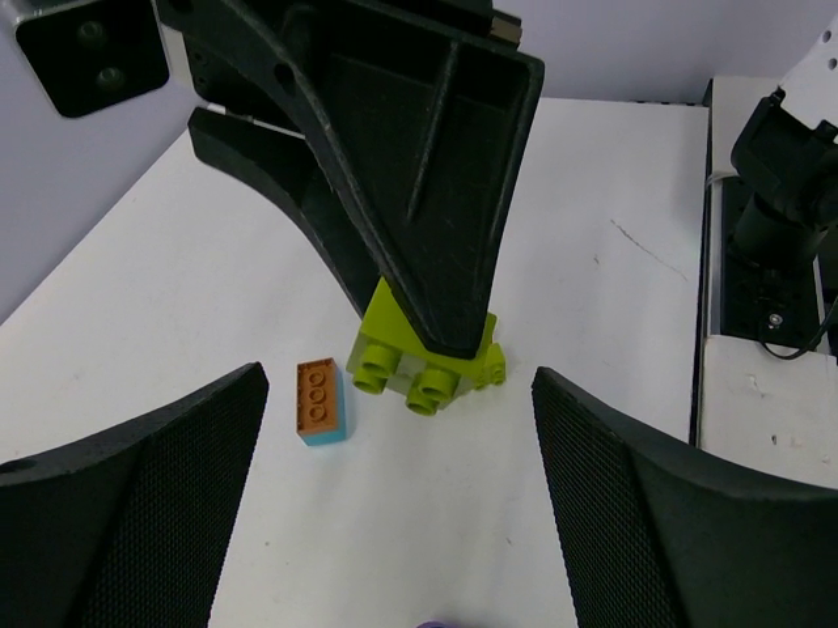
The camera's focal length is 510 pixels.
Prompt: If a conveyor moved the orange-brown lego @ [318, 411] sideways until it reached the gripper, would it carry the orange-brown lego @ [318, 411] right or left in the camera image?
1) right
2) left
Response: 1) right

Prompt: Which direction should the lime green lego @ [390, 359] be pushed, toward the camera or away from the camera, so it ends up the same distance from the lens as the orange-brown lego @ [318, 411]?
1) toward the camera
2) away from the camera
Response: 2) away from the camera

